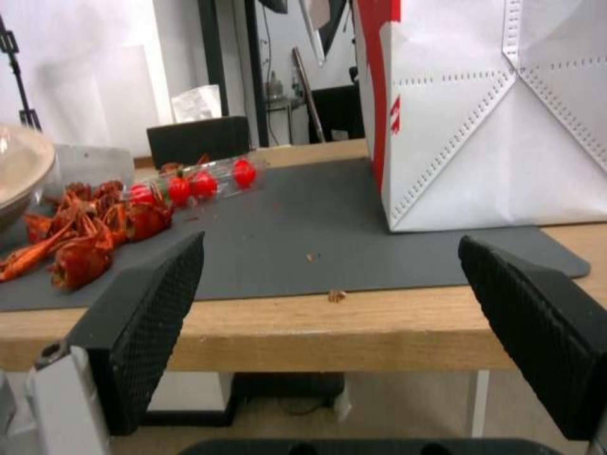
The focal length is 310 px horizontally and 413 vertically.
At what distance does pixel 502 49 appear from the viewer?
0.749 feet

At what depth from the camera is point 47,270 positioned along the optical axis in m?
0.300

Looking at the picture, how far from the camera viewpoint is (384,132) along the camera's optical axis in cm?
26.9

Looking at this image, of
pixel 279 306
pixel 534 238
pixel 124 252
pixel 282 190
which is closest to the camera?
pixel 279 306

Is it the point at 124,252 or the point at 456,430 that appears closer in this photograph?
the point at 124,252

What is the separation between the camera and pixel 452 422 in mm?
1063

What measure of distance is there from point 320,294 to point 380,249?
6.9 centimetres

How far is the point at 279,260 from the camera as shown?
0.862 feet

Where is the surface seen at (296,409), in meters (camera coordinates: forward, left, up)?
(1.169, 0.028, -0.513)

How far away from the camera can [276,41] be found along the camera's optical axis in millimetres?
2641

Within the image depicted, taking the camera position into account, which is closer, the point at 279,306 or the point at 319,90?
the point at 279,306

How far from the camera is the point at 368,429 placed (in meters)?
1.076

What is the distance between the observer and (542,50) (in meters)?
0.224

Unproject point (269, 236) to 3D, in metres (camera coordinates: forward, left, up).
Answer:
(0.309, 0.035, -0.005)

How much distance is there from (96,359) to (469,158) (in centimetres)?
26.4

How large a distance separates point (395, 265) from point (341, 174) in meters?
0.270

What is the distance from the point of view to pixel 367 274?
224mm

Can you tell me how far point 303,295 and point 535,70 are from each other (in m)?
0.214

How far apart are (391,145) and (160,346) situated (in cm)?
21.4

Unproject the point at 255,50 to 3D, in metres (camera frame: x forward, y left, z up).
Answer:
(1.305, 0.209, 0.572)

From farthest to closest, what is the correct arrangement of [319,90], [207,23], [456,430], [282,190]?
[319,90] → [456,430] → [207,23] → [282,190]

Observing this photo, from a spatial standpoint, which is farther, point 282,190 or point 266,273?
point 282,190

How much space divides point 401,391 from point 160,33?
1.202 metres
